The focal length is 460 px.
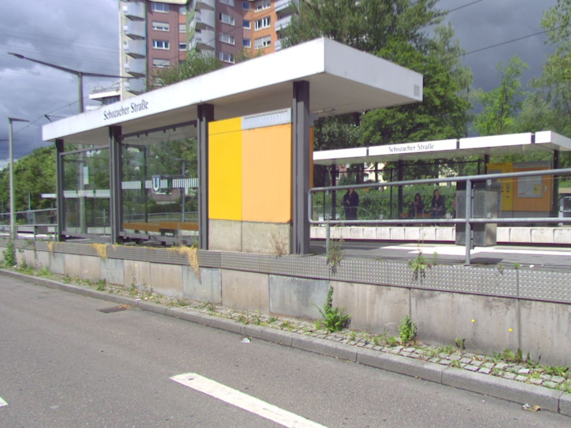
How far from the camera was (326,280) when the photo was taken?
5891mm

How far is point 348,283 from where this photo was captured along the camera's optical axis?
5557 millimetres

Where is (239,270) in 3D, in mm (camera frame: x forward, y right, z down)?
(7196, -679, 836)

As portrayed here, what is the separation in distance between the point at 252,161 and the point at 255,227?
96 centimetres

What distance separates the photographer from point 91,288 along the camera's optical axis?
34.6 feet

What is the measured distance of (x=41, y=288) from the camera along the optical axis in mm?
11901

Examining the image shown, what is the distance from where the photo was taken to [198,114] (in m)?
8.95

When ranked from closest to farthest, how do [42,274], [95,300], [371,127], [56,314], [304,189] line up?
1. [304,189]
2. [56,314]
3. [95,300]
4. [42,274]
5. [371,127]

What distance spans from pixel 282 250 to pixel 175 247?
3.13m

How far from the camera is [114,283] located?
34.7ft

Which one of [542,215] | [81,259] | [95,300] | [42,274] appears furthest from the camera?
[42,274]

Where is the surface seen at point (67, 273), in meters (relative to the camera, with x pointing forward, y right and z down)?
(12.64, -5.53, 1.48)

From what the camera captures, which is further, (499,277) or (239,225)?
(239,225)

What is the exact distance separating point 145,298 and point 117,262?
83.3 inches

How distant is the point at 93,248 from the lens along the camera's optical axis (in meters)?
11.4

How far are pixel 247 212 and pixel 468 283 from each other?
369 centimetres

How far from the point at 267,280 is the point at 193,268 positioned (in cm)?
186

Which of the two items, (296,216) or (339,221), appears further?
(296,216)

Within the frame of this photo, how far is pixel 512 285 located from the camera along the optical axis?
13.3ft

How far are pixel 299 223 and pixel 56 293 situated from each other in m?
6.93

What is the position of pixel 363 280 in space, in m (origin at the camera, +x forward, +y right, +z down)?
(5.41, 0.92, 0.76)

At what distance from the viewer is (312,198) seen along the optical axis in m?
6.22
